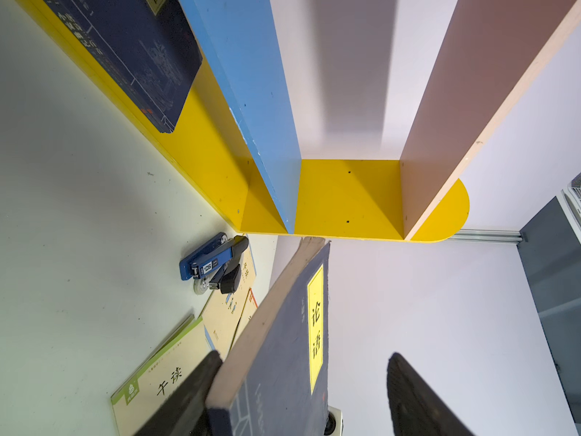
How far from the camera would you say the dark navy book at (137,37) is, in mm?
264 mm.
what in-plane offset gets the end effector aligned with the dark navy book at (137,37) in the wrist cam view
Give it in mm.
181 mm to the left; 137 mm up.
